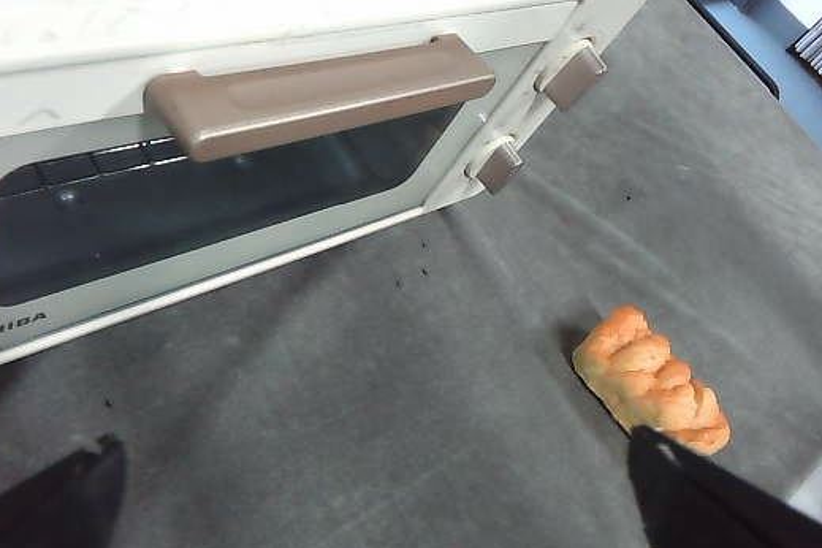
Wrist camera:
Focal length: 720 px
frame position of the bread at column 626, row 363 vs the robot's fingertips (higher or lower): higher
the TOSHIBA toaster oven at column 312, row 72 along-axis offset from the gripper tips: 14.3 cm
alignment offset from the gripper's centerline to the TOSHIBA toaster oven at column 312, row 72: left by 2.3 cm / up by 5.1 cm
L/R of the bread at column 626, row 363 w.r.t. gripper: right
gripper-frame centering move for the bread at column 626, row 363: right by 15.4 cm / down by 13.8 cm
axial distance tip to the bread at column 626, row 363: 30.1 cm
